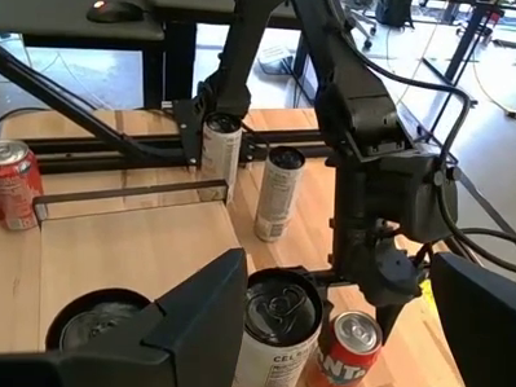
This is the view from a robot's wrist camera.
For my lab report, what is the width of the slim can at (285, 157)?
About 4.8 centimeters.
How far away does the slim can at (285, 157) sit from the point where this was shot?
About 61.2 centimeters.
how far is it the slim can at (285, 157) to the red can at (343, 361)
About 29.2 centimeters.
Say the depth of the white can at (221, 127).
About 63.3 centimeters.
